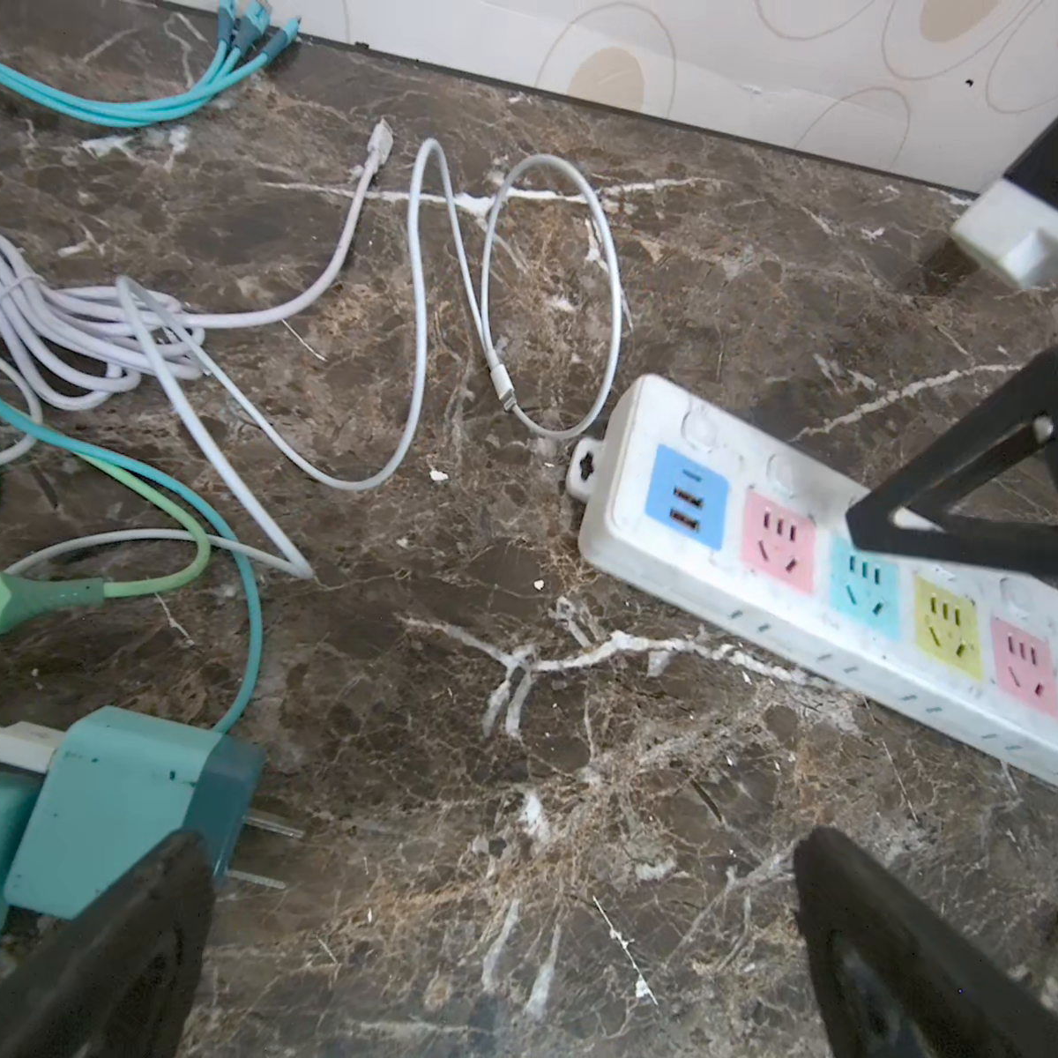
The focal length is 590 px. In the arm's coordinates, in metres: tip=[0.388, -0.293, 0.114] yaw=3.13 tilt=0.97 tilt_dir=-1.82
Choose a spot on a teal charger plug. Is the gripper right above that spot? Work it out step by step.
Teal charger plug: at (122, 804)
Going straight down, the gripper lands at: (387, 861)
Error right in the picture ≈ -0.068 m
Error up in the picture ≈ 0.012 m
Picture right, in the arm's axes = (cos(yaw), sin(yaw)) = (cos(3.13), sin(3.13)) = (-1.000, 0.012)
Picture up, in the arm's axes = (-sin(yaw), cos(yaw)) = (-0.012, -1.000)
Move = error right × picture right + error up × picture up = -0.068 × (-1.000, 0.012) + 0.012 × (-0.012, -1.000) = (0.068, -0.013) m
Goal = tip + move = (0.388, -0.293) + (0.068, -0.013) = (0.456, -0.306) m
Length of the move = √(0.068² + (-0.013)²) = 0.069 m
Lined up (within 0.02 m)? 0.069 ≥ 0.02, so no
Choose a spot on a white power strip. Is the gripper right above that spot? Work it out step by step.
White power strip: at (881, 623)
Going straight down, the gripper lands at: (387, 861)
Error right in the picture ≈ 0.185 m
Error up in the picture ≈ 0.077 m
Picture right, in the arm's axes = (cos(yaw), sin(yaw)) = (cos(3.13), sin(3.13)) = (-1.000, 0.012)
Picture up, in the arm's axes = (-sin(yaw), cos(yaw)) = (-0.012, -1.000)
Move = error right × picture right + error up × picture up = 0.185 × (-1.000, 0.012) + 0.077 × (-0.012, -1.000) = (-0.186, -0.075) m
Goal = tip + move = (0.388, -0.293) + (-0.186, -0.075) = (0.202, -0.368) m
Length of the move = √((-0.186)² + (-0.075)²) = 0.201 m
Lined up (within 0.02 m)? 0.201 ≥ 0.02, so no
